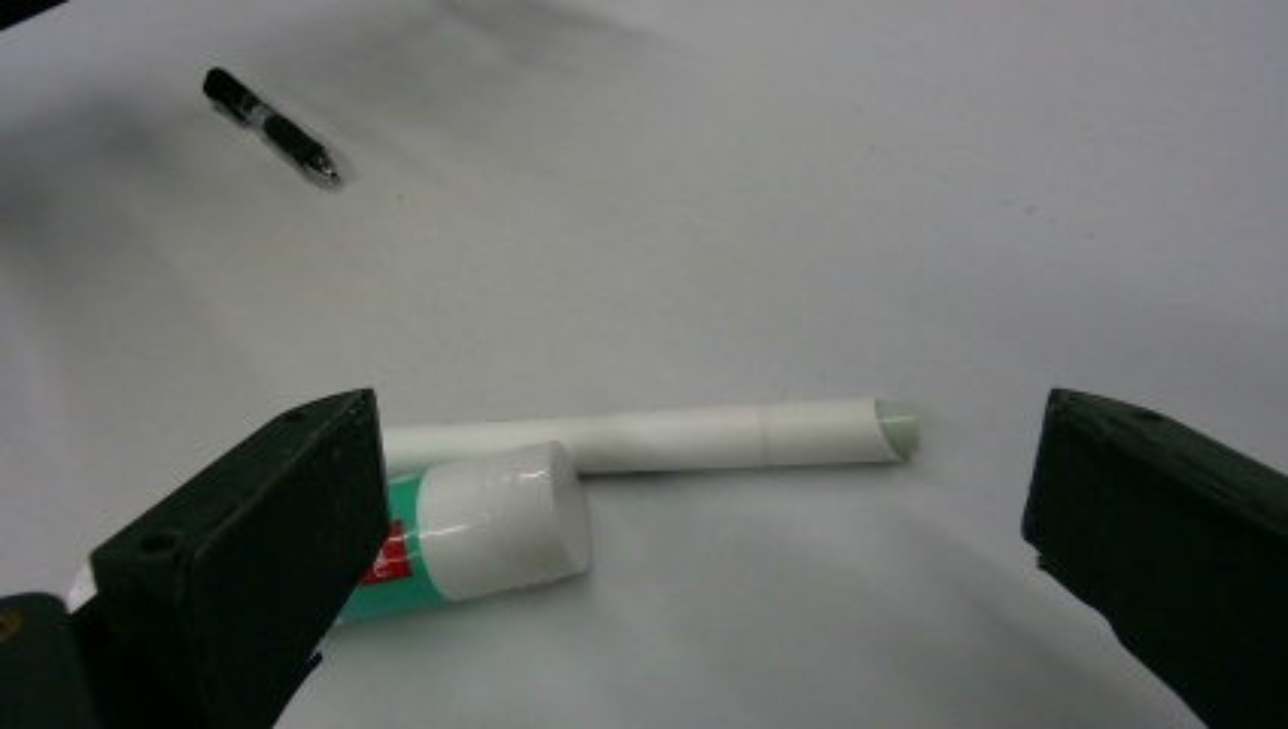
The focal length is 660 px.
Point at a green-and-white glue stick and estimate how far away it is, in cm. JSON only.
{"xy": [469, 533], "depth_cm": 11.6}
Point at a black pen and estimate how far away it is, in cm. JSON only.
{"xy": [274, 129], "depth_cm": 25.6}
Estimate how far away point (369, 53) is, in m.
0.31
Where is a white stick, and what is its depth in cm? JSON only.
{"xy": [654, 438], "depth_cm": 14.0}
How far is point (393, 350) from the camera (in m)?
0.18
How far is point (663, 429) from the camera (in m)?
0.14
